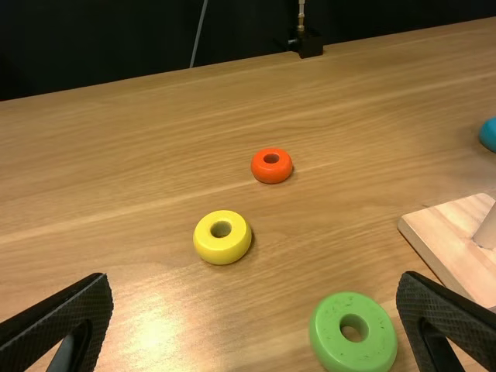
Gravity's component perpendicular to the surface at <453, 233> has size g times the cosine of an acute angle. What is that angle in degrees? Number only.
1
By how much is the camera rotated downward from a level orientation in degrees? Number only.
42
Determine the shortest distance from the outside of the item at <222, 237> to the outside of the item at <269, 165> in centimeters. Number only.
6.1
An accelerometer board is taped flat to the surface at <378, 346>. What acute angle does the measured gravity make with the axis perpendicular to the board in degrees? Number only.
1
